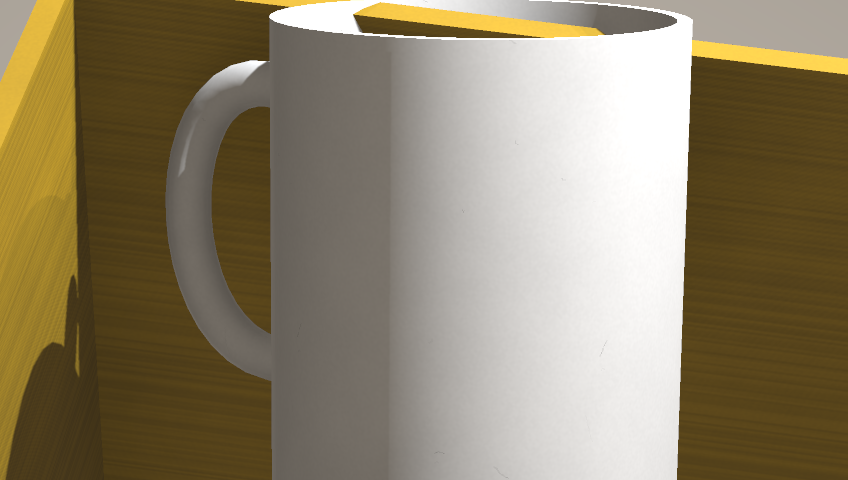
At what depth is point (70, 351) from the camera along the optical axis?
49.7 centimetres

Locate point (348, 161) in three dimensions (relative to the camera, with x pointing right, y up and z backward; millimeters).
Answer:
(-14, 14, -394)

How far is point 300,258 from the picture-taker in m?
0.41

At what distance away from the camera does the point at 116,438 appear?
548mm

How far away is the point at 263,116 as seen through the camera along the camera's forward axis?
0.47m

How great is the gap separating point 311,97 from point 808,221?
0.13m

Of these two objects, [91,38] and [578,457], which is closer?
[578,457]

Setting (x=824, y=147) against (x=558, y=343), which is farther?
(x=824, y=147)

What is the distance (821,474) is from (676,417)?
111 mm

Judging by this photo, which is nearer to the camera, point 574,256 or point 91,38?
point 574,256

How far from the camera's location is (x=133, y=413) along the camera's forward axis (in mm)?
541

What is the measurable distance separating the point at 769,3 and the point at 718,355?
1.89 m

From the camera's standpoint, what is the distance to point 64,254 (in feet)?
1.57

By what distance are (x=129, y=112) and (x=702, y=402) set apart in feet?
0.50

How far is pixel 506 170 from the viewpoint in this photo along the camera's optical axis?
1.266 feet

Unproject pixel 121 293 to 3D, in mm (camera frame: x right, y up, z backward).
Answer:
(-73, -13, -513)

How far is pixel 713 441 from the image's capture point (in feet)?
1.71
